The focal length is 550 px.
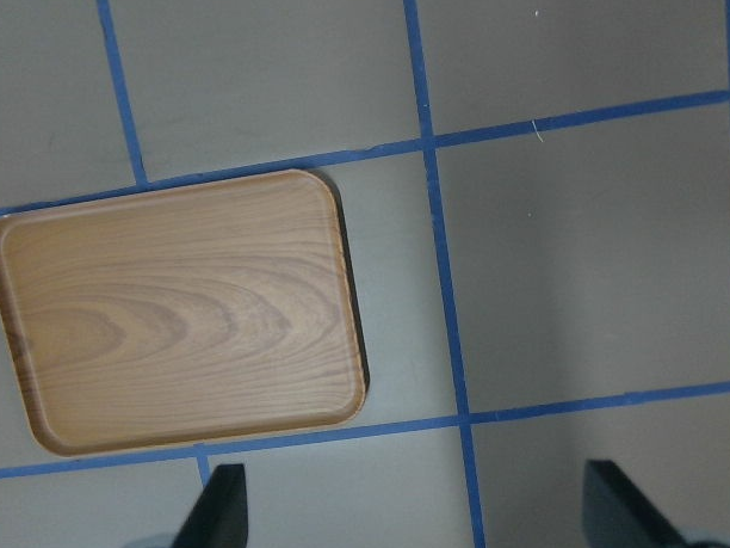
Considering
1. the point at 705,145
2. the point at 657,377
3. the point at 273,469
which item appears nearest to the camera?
the point at 705,145

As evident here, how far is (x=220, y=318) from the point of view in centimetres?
48.2

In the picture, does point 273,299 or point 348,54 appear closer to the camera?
point 348,54

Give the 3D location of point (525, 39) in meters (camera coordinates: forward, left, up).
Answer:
(0.429, -0.125, 0.183)

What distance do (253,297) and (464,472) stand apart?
245mm

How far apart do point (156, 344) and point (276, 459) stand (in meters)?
0.149

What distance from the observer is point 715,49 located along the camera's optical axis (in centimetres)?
42.2

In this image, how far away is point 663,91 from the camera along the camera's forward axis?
430 millimetres

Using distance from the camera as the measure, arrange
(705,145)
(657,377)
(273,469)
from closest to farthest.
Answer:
1. (705,145)
2. (657,377)
3. (273,469)

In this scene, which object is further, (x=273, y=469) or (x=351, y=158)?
(x=273, y=469)

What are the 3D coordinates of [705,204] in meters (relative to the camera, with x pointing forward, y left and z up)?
(0.443, -0.276, 0.056)

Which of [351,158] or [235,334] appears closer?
[351,158]

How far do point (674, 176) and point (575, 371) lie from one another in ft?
0.589

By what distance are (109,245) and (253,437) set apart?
212 mm

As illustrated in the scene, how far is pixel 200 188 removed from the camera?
463 millimetres

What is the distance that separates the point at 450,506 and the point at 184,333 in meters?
0.286

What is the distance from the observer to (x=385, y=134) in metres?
0.448

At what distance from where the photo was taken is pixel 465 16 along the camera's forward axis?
16.88 inches

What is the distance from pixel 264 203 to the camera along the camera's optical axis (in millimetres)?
462

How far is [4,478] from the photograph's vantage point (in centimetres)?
52.5

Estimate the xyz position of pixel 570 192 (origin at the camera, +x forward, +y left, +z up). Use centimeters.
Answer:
(44.8, -16.8, 6.6)

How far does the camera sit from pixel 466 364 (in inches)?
18.84

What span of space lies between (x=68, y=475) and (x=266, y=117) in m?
0.381
